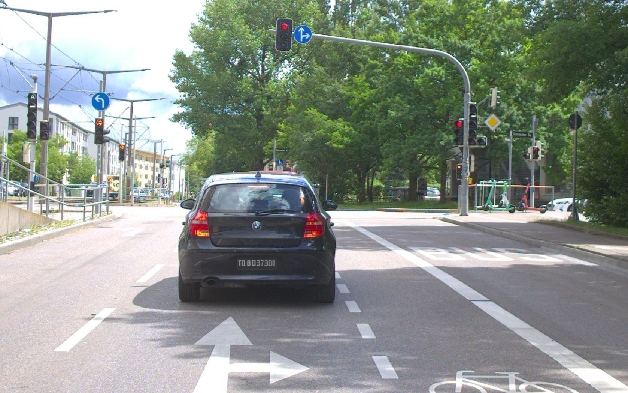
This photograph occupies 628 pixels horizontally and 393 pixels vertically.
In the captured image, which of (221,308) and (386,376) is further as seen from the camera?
(221,308)

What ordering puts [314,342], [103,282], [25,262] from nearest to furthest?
1. [314,342]
2. [103,282]
3. [25,262]

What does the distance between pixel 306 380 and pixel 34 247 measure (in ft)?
47.6

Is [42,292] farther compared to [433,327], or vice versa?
[42,292]

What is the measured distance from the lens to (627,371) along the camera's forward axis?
9.86 metres

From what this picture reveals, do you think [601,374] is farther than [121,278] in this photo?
No

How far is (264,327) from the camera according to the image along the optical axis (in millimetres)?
12084

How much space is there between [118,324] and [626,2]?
2164 centimetres

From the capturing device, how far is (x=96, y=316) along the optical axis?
42.0 ft

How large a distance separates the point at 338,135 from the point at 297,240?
64.3m

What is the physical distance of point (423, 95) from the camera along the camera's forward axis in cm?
7097

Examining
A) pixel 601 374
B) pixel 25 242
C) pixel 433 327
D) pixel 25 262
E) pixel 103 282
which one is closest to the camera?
pixel 601 374

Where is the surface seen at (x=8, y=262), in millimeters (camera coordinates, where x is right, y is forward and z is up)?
(-4682, 19616, -1002)

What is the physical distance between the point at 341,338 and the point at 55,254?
11.1 m

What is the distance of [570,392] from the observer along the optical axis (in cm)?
886

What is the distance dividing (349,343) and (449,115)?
201 ft

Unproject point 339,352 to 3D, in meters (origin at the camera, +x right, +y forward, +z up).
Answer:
(0.21, 10.64, -1.28)

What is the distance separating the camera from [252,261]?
43.5ft

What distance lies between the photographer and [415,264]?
19917 mm

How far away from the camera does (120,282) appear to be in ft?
54.3

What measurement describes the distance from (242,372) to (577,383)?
244cm

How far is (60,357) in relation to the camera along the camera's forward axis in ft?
33.1

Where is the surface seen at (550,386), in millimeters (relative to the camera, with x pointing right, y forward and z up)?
(1665, 9053, -1329)
